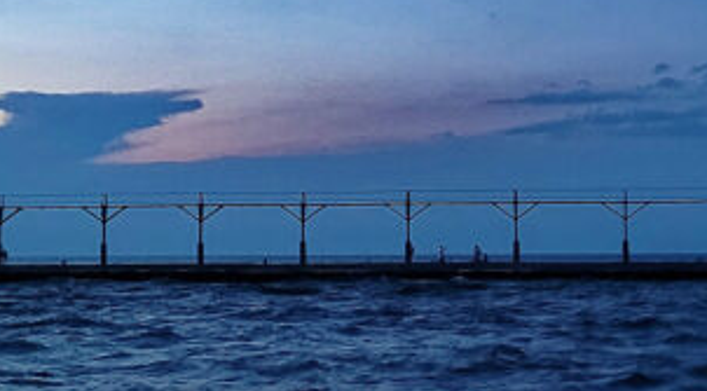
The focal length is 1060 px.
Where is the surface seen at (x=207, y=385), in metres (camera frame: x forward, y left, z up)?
(22.88, 3.10, -4.04)

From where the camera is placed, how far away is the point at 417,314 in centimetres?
4192

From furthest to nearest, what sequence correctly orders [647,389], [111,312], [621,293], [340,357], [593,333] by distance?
[621,293] → [111,312] → [593,333] → [340,357] → [647,389]

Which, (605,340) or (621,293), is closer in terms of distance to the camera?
(605,340)

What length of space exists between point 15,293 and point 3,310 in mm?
12908

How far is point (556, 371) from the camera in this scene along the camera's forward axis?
23993 millimetres

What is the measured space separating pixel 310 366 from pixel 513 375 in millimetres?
5237

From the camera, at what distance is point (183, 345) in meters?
31.3

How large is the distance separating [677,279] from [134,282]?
113 ft

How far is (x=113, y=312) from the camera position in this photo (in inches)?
1767

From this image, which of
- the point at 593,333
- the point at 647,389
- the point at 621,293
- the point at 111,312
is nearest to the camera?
the point at 647,389

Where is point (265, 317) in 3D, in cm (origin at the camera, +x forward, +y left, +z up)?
(4182, 341, -476)

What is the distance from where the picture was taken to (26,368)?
2623 cm

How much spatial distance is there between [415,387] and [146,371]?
7010mm

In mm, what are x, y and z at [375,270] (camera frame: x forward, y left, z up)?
(69359, -1501, -4903)

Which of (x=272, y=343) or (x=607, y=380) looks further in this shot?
(x=272, y=343)

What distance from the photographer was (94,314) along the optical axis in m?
43.6

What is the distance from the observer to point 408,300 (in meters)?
50.4

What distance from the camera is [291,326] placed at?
1475 inches

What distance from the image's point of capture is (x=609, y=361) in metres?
25.7

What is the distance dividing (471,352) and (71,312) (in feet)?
73.9

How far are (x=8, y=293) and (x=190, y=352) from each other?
112 feet

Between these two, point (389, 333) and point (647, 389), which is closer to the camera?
point (647, 389)
